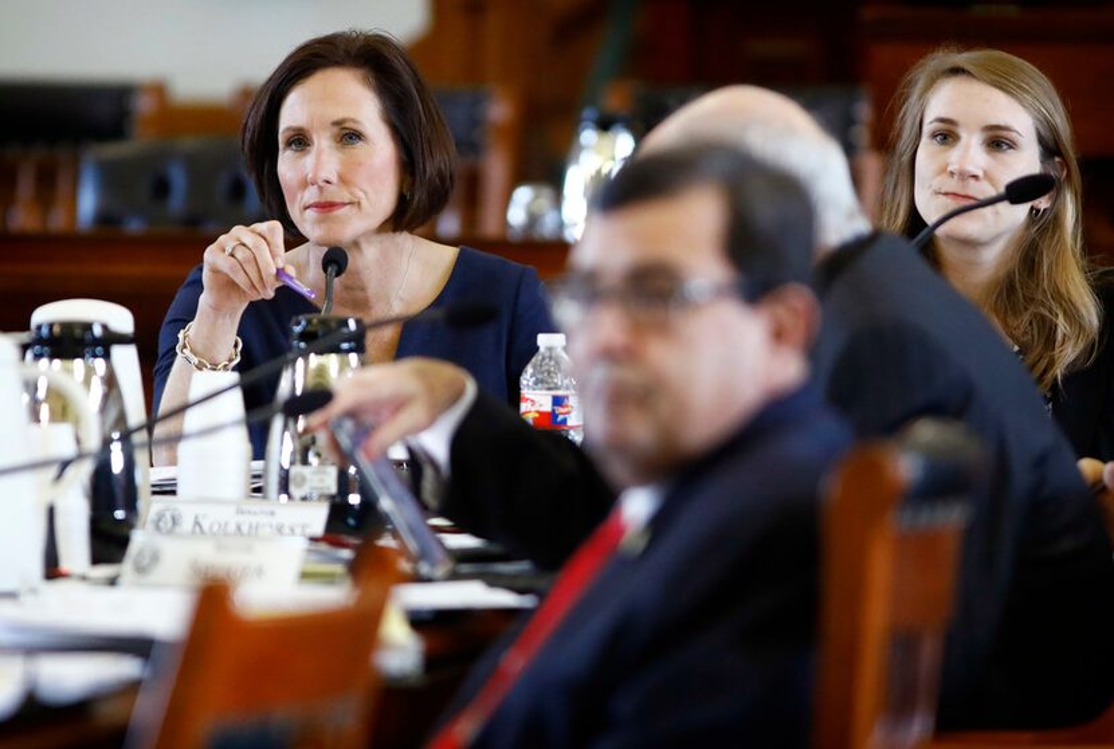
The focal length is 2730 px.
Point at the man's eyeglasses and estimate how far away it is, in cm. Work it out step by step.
Location: (638, 298)
Edges: (552, 304), (748, 293)
Span in the image = sqrt((748 - 552)**2 + (304 - 293)**2) = 196 px
Real span ~ 14.6 cm
Distance = focal length * real span / span in the image = 2730 * 14.6 / 196 = 203.4 cm
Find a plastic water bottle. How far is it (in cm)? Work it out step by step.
Location: (550, 389)
Edges: (541, 333), (557, 431)
Span in the image = sqrt((557 - 541)**2 + (431 - 333)**2) = 99 px
Real span ~ 12.6 cm
Distance = focal length * real span / span in the image = 2730 * 12.6 / 99 = 347.5 cm
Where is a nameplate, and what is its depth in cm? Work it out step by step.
Location: (211, 560)
Edges: (124, 560), (304, 560)
Span in the image = 304 - 124 = 180 px
Real span ~ 16.1 cm
Distance = focal length * real span / span in the image = 2730 * 16.1 / 180 = 244.2 cm
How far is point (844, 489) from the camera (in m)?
1.890
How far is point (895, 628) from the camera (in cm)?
196.1
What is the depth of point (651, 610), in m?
1.989
